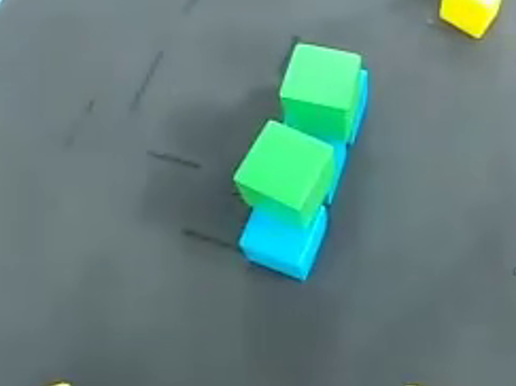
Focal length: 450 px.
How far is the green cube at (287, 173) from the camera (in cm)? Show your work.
Physical size ~ 3.3 cm
Edges: (246, 157), (325, 189)
Apparent size = sqrt((325 - 246)**2 + (189 - 157)**2) = 85 px
Distance = focal length * physical size / apparent size = 450 * 3.3 / 85 = 17.5 cm
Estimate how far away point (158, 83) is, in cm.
27.1
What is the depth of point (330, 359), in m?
0.202
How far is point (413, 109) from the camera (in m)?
0.229
